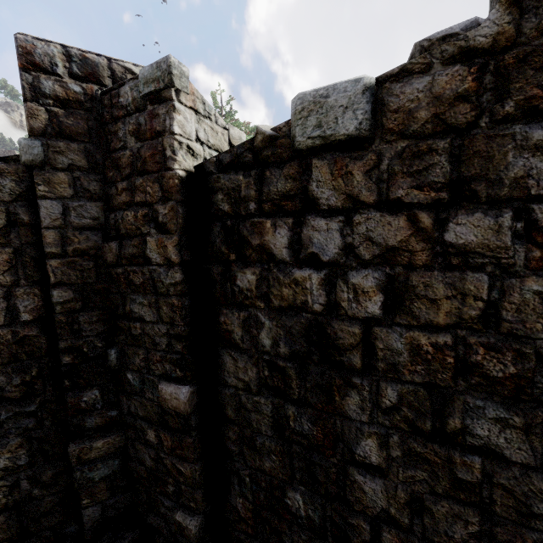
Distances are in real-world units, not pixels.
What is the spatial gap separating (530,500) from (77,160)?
17.1 ft

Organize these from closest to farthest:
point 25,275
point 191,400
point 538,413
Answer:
point 538,413, point 191,400, point 25,275

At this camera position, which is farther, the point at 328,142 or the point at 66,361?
the point at 66,361

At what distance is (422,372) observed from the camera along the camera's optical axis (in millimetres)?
2182

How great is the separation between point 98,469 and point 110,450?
0.89 feet

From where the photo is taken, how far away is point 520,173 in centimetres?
178

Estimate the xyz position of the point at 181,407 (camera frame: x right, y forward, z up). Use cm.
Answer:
(-100, 301, -151)

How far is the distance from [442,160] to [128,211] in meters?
3.11

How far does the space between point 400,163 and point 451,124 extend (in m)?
0.39

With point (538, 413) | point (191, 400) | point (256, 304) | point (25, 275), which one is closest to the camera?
point (538, 413)

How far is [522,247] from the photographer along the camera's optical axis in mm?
1813

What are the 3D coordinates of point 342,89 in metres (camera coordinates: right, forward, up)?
(0.56, 2.15, 1.44)

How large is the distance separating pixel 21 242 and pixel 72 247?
0.60 m

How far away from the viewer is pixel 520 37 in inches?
67.8

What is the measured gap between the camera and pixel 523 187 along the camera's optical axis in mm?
1784

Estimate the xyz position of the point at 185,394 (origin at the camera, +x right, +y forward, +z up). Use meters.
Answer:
(-0.94, 2.98, -1.34)

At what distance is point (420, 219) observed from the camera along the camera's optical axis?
6.77 feet

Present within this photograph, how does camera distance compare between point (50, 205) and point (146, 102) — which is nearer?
point (146, 102)

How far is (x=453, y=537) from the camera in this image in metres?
2.24

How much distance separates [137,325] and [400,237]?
2999mm

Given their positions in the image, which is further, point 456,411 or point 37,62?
point 37,62

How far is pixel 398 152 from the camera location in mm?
2088

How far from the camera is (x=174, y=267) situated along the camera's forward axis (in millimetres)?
2875
